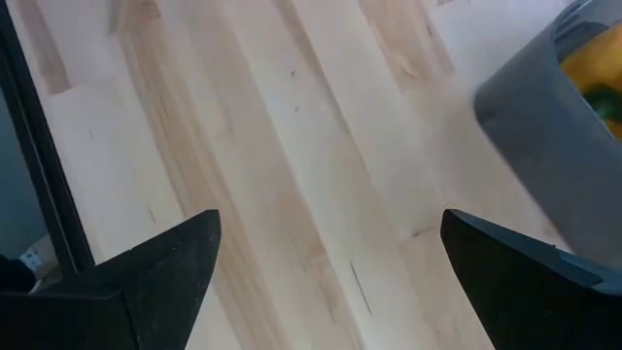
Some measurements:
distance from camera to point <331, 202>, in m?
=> 0.211 metres.
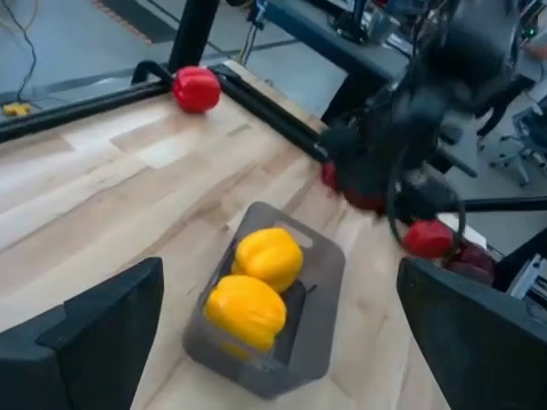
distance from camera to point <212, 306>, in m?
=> 0.361 metres.
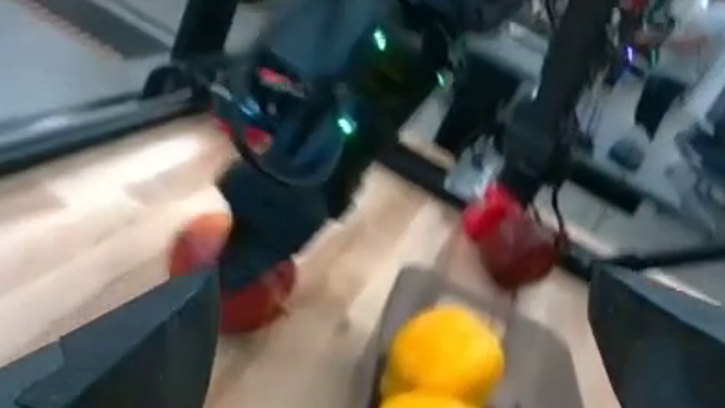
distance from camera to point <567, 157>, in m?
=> 0.724 metres.
